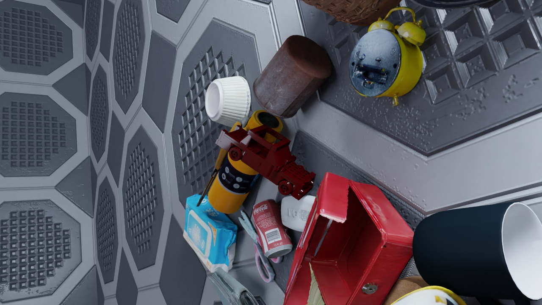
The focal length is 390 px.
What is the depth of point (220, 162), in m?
0.813
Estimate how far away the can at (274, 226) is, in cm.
70.1
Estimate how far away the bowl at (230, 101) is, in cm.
84.6
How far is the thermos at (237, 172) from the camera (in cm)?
76.6
